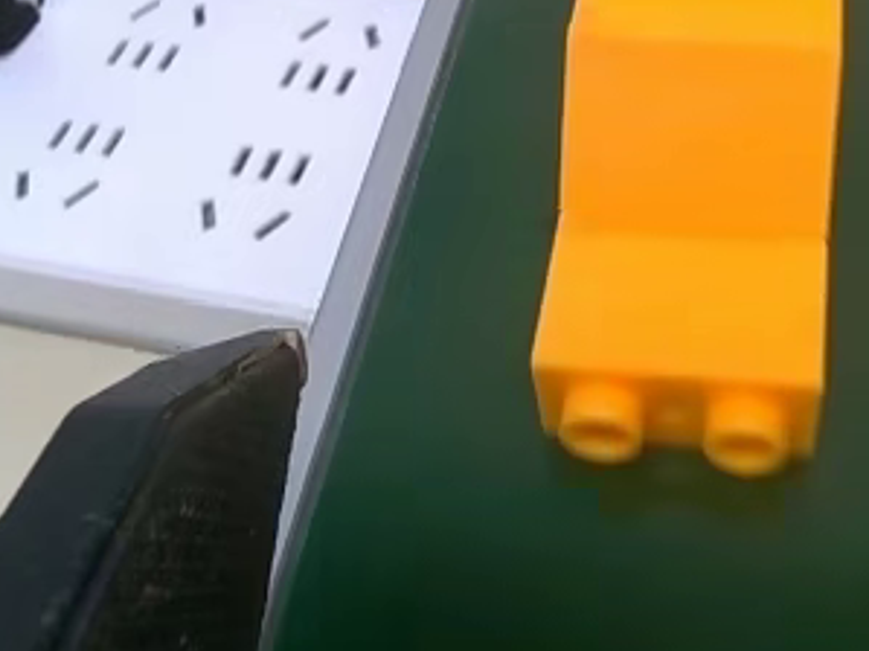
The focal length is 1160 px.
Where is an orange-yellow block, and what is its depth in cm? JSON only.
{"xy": [707, 82], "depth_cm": 12.3}
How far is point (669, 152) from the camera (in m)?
0.125
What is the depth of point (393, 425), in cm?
12.8
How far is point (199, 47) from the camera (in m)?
0.253
